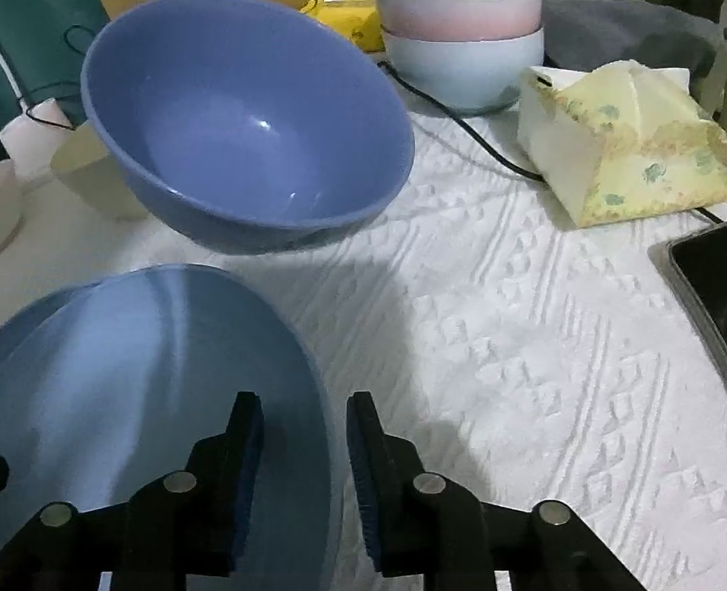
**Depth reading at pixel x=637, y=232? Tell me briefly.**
Depth: 186 mm.

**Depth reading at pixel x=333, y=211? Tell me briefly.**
It's about 204 mm away.

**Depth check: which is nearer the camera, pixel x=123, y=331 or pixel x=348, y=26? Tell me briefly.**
It's pixel x=123, y=331.

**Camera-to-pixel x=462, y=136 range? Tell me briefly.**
Roughly 261 mm.

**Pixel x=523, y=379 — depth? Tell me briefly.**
Pixel x=523, y=379 sits about 153 mm away.

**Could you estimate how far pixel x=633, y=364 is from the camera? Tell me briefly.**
147 mm, roughly.

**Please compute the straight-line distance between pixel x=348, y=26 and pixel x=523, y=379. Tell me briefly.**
They're about 333 mm apart.

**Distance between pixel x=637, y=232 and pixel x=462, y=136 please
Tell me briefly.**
Around 131 mm, point to point.

